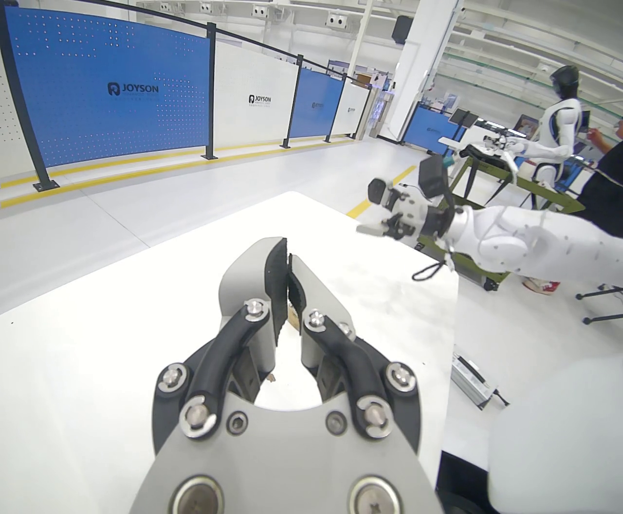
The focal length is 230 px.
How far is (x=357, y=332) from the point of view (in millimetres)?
425

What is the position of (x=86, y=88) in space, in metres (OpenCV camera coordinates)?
(-1.401, -1.154, 1.422)

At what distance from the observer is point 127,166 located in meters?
1.904

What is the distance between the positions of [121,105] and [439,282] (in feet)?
7.647

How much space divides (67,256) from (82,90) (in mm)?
1179

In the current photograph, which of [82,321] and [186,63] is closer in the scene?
[82,321]

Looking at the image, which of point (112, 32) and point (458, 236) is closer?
point (458, 236)

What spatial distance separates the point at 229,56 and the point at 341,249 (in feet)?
8.458

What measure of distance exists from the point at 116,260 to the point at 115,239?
187 mm

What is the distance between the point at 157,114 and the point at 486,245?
2.448 meters

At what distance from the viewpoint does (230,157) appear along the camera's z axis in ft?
8.549

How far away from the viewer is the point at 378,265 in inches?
23.62

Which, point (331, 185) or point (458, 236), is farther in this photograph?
point (331, 185)

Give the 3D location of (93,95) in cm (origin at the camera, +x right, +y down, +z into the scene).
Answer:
(-139.0, -113.6, 147.9)

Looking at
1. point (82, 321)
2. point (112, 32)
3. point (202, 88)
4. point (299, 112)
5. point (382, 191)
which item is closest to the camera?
point (82, 321)

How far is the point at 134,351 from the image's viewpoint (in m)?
0.312

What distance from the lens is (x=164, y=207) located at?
1628 mm

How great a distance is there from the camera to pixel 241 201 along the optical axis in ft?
6.449

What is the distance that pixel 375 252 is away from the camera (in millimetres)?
643

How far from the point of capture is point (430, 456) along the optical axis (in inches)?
11.52

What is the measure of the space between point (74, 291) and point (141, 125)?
2.096 metres

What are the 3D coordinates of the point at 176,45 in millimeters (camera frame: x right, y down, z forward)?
(-939, -1715, 1732)

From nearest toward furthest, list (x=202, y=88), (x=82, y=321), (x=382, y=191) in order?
1. (x=82, y=321)
2. (x=382, y=191)
3. (x=202, y=88)
